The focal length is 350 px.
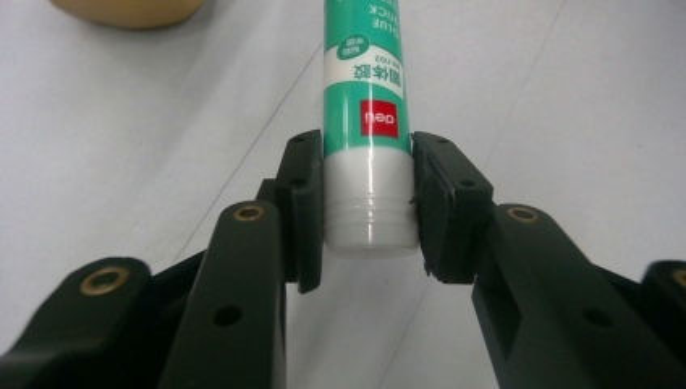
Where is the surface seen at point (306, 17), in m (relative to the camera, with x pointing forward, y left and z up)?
(0.161, 0.016, 0.082)

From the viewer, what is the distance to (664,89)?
174mm

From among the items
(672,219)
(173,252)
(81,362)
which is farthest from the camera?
(672,219)

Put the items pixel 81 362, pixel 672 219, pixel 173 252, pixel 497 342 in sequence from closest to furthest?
pixel 81 362 → pixel 497 342 → pixel 173 252 → pixel 672 219

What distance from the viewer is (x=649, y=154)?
165 millimetres

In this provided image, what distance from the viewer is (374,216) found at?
84 millimetres

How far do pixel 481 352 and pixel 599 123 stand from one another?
0.396 feet

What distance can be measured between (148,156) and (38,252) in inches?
2.07

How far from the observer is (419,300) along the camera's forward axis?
14.0cm

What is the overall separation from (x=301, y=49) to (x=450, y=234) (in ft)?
0.385

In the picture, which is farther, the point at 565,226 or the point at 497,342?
the point at 565,226

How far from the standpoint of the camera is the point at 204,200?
0.140 meters

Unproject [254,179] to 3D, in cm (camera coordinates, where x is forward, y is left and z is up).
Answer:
(14.5, 3.6, 0.6)

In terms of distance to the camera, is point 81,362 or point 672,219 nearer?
point 81,362

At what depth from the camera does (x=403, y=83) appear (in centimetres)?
10.0

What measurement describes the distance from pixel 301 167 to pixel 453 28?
0.129 m

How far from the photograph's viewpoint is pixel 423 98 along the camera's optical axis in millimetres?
159

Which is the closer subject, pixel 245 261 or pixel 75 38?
pixel 245 261

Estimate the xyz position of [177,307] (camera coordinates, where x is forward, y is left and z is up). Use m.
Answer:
(0.068, 0.032, -0.022)

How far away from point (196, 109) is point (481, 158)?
0.411ft

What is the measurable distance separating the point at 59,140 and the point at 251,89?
3.12 inches

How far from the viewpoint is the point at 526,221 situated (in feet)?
0.236

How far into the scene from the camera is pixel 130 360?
5.4 cm
